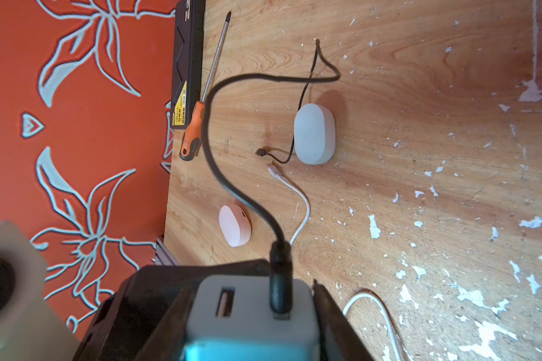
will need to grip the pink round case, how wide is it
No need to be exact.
46 millimetres.
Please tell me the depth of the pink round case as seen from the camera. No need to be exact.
365 millimetres.
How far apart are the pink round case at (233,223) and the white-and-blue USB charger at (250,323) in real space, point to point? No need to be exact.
296 millimetres.
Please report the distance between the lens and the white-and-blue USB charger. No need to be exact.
74 millimetres.
